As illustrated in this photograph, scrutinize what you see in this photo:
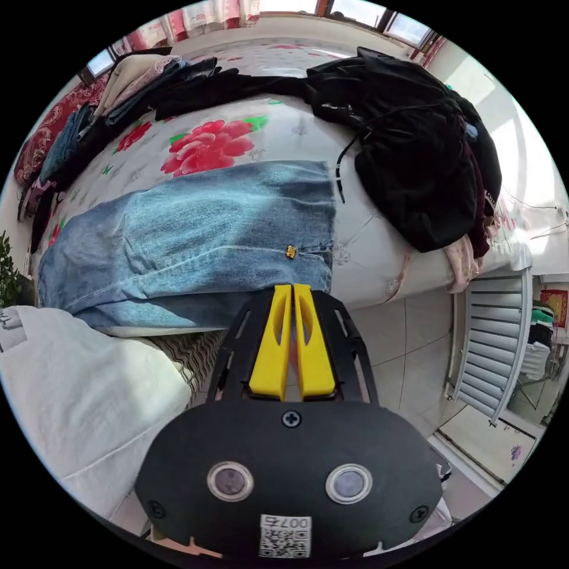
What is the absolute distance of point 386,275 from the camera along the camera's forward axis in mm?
272

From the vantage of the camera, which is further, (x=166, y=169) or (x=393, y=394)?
(x=393, y=394)

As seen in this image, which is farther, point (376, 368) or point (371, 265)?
point (376, 368)

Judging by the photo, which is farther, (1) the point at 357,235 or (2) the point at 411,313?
(2) the point at 411,313

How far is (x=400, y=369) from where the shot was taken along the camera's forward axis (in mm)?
1159

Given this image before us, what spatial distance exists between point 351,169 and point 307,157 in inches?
3.62

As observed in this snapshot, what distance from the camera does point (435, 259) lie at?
27.8cm

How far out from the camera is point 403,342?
116.8 centimetres

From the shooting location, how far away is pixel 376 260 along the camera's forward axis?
0.872ft

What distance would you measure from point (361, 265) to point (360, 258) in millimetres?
13

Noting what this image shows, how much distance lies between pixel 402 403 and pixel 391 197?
5.841 feet

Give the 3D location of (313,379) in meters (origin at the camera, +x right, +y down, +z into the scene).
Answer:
(0.011, 0.036, 0.062)

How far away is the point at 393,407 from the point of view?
3.738 feet

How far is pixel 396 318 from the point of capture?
3.847 feet

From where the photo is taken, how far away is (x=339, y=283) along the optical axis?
263 mm

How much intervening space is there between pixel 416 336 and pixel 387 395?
58.4 cm

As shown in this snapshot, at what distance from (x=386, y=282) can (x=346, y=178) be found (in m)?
0.21

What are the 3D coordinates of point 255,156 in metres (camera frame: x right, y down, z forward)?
(-0.061, -0.261, 0.259)

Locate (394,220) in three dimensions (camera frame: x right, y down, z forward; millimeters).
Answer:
(196, -129, 251)

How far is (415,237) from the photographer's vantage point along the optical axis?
0.24 meters

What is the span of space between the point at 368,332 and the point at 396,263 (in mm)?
1043
